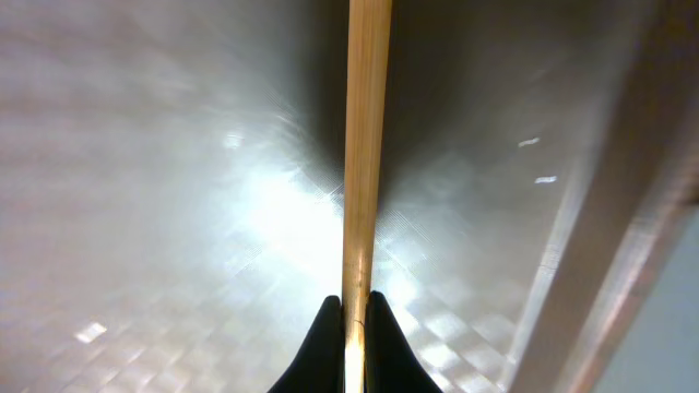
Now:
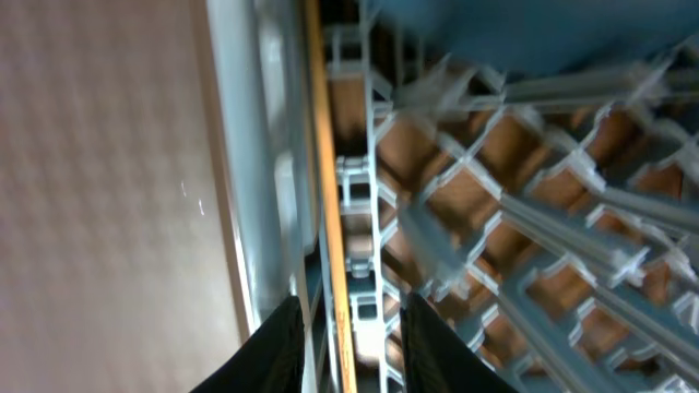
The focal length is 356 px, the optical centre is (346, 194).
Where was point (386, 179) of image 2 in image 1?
out of view
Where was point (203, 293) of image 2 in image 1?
[483, 308]
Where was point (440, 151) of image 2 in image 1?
out of view
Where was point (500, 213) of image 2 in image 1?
out of view
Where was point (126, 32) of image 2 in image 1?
out of view
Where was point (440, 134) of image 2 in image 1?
out of view
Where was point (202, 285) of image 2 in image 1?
[486, 298]
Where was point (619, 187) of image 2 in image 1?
out of view
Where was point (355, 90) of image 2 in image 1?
out of view
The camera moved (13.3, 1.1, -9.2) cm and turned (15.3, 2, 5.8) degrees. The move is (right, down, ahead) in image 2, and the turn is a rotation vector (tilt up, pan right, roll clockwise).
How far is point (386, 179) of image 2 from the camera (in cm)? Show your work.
Same point in image 1: out of view, so can't triangulate
Estimated depth ≈ 18.6 cm
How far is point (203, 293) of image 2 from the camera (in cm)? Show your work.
Same point in image 1: (483, 308)
Lens distortion: small
With the camera's turn undone = (483, 308) rotated by (-15.3, -2, -5.8) degrees = (503, 406)
Shift in x = 503 - 203 = 300 px
Pixels from centre = 503 - 346 = 157 px
Depth = (focal length · move right - pixels from centre · move ahead) / shift = (356 · 13.3 - 157 · (-9.2)) / 300 = (4734.8 - (-1444.4)) / 300 = 6179.2 / 300 = 20.6 cm
